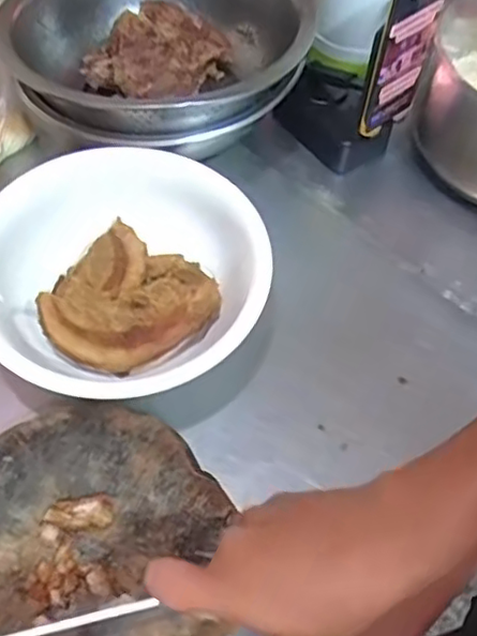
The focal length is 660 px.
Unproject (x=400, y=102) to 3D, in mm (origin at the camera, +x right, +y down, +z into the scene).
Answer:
(161, -215, 673)

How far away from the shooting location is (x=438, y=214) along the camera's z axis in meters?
0.676

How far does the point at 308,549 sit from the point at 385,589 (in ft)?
0.134

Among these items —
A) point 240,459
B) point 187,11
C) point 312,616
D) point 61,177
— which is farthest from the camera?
point 187,11

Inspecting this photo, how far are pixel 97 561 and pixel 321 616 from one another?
7.23 inches

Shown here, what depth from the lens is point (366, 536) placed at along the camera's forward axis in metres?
0.322

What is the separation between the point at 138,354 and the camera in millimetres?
545

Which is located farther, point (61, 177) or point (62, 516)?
point (61, 177)

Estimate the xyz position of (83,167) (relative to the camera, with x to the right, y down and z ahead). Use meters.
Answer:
(-0.141, -0.136, 0.599)

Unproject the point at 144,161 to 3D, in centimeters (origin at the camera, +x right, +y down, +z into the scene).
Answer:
(-8.5, -14.1, 59.8)

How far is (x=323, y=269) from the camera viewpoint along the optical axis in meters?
0.634

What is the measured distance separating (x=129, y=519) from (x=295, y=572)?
0.174 metres

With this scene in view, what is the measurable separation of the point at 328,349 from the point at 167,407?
0.503 feet

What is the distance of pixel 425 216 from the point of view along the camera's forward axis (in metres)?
0.674

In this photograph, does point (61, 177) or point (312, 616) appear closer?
point (312, 616)

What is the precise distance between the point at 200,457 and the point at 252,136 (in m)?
0.384

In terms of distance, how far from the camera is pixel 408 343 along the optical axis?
602mm

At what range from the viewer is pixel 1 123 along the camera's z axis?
679 millimetres

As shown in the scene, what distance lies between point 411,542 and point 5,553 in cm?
27.7

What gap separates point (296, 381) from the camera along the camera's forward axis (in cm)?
57.3

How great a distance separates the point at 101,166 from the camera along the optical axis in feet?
1.972

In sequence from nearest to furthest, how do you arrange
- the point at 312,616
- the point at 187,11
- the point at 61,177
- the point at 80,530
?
the point at 312,616 → the point at 80,530 → the point at 61,177 → the point at 187,11

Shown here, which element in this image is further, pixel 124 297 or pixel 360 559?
pixel 124 297
